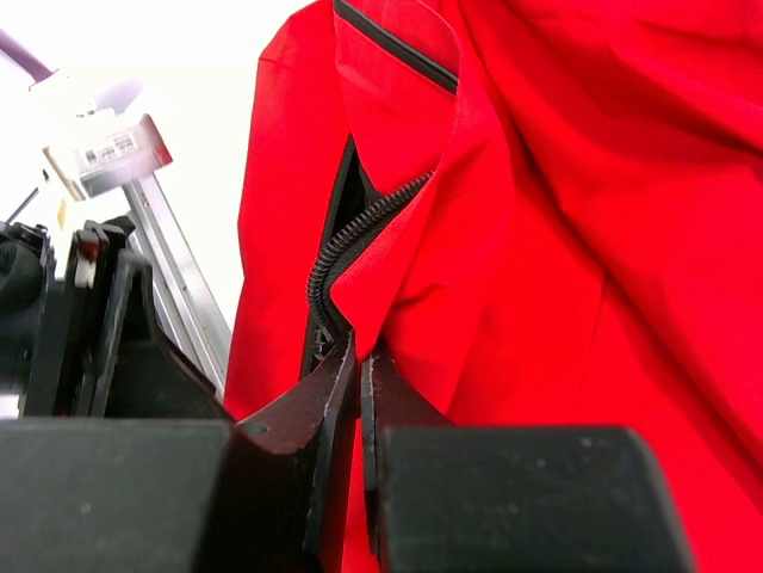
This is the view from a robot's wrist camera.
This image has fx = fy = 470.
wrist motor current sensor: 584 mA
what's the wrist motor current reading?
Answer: 584 mA
Along the approach axis only, how far from the fingertips to the dark zipper teeth seen at 357,233?
Answer: 2.9 centimeters
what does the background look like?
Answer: plain, bright white
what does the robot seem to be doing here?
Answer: handling red fabric with a zipper
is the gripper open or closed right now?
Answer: closed
hand lined up w/ the dark zipper teeth seen at 357,233 to within 1 centimeter? (Y/N)
Answer: N
